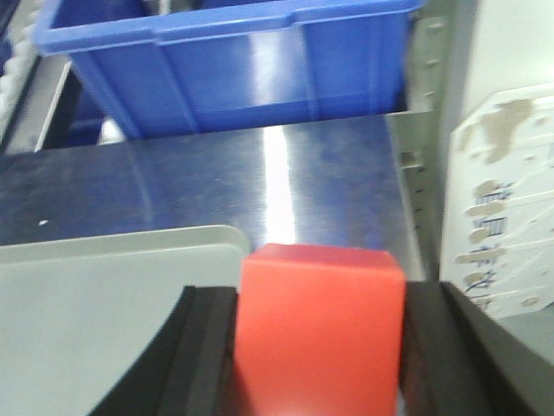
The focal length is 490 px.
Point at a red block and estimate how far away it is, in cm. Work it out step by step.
Location: (323, 311)
Edges: (234, 339), (400, 348)
Apparent span = √((400 − 234)² + (348 − 339)²) = 166 px
Physical span ≈ 3.3 cm
Distance from the camera = focal length × physical span / apparent span = 490 × 3.3 / 166 = 9.7 cm
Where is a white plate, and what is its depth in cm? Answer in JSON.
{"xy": [519, 210], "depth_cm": 92.0}
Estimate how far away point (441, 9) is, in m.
0.584
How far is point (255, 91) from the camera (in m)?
0.508
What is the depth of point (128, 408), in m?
0.075
